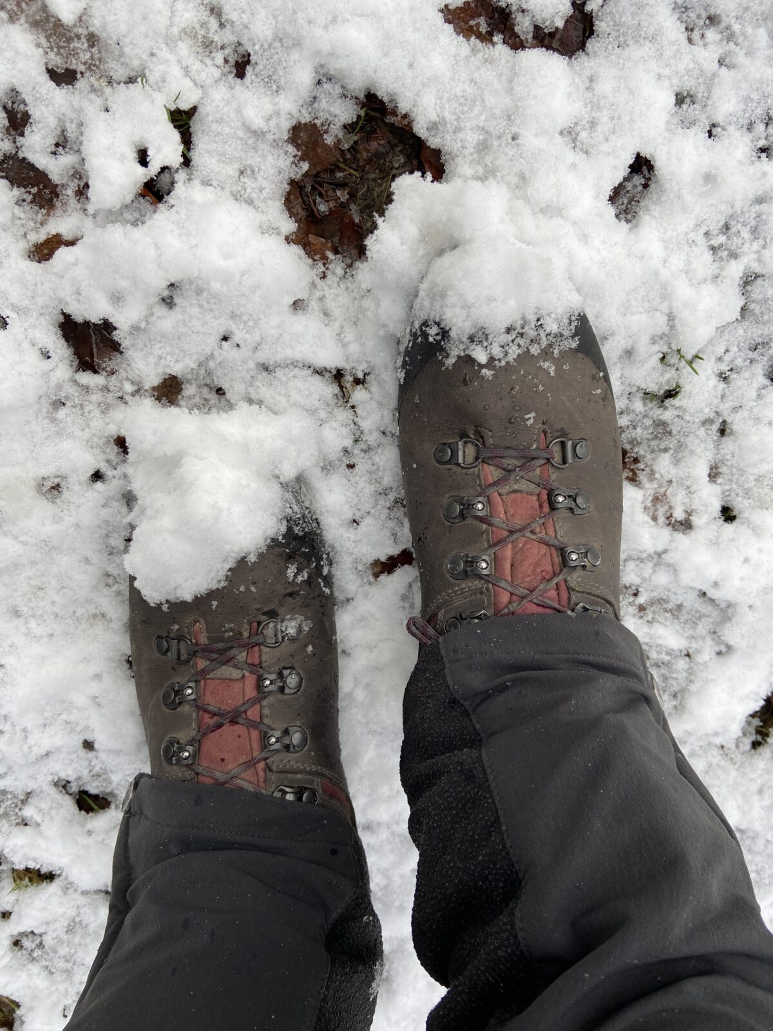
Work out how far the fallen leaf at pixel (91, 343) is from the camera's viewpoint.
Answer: 18.3 inches
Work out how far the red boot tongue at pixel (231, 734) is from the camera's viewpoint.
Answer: 17.8 inches
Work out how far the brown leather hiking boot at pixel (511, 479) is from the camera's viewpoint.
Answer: 17.7 inches
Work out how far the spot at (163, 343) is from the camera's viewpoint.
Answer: 18.3 inches
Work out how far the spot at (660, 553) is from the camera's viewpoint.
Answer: 20.0 inches
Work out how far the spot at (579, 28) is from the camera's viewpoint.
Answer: 17.7 inches
